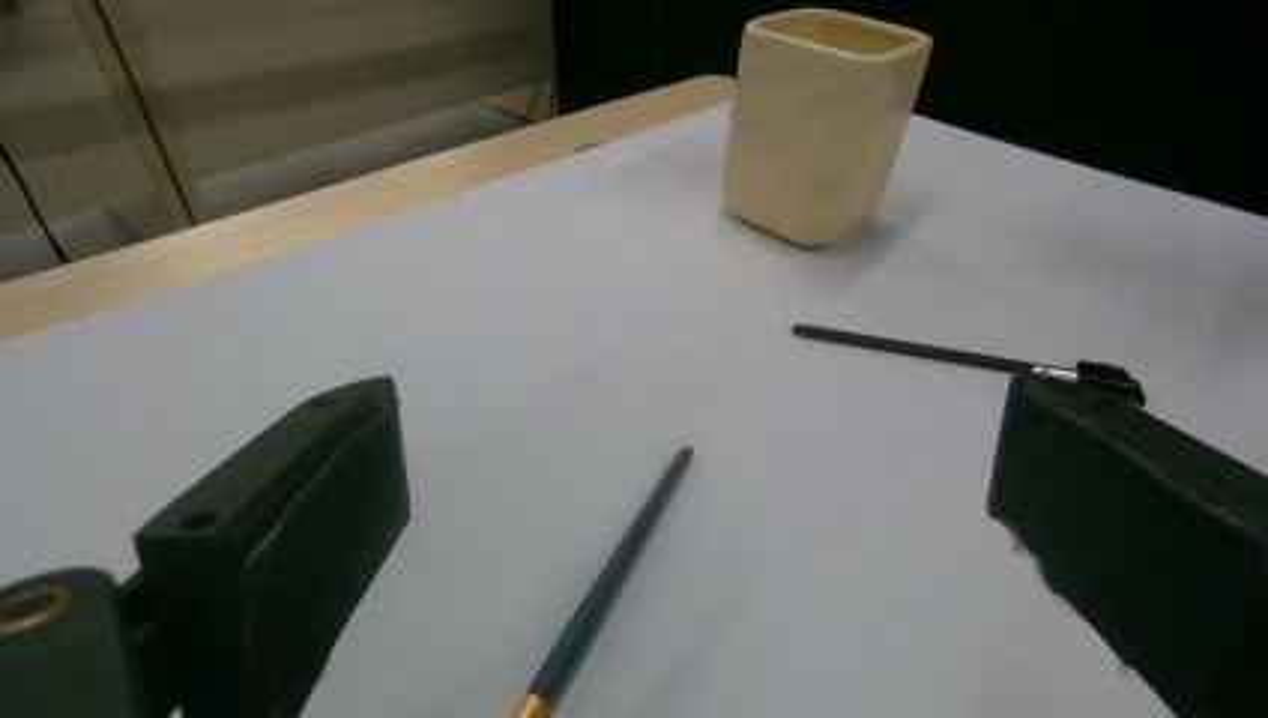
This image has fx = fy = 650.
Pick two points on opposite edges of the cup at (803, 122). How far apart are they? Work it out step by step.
Real span ≈ 9.9 cm
Edge pixels: (732, 102), (899, 150)
Span in pixels = √((899 - 732)² + (150 - 102)²) = 174 px
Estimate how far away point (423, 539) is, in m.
0.220
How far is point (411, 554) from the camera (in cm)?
21.5
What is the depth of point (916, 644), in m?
0.202
